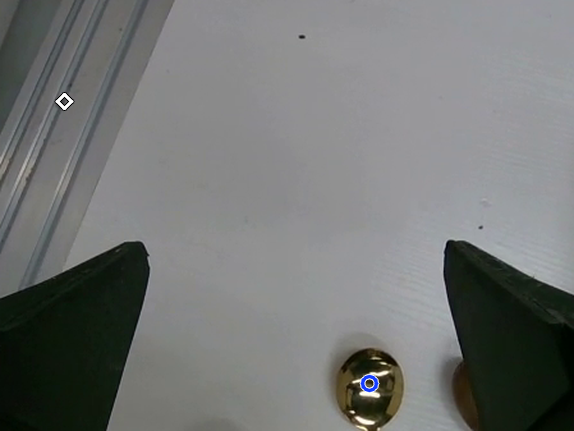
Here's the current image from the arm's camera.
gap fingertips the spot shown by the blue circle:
15.4 centimetres.
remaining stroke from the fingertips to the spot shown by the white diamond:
20.2 centimetres.
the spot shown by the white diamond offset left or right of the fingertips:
Left: 17.4 centimetres.
